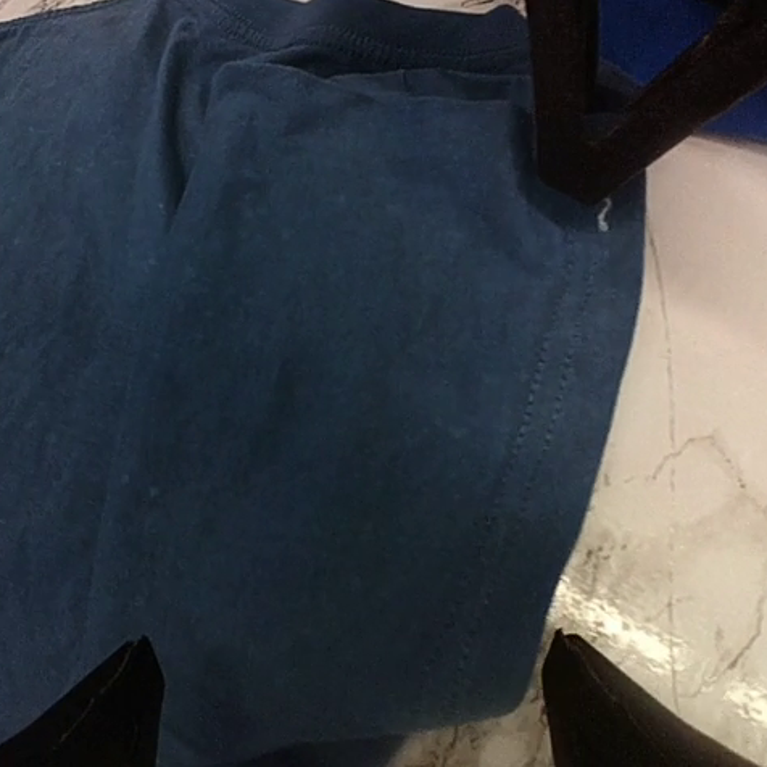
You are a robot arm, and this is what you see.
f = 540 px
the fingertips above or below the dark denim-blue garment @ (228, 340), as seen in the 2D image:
below
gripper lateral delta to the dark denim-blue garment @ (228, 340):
left: 3 cm
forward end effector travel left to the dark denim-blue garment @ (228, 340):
6 cm
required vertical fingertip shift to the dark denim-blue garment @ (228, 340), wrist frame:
up: 4 cm
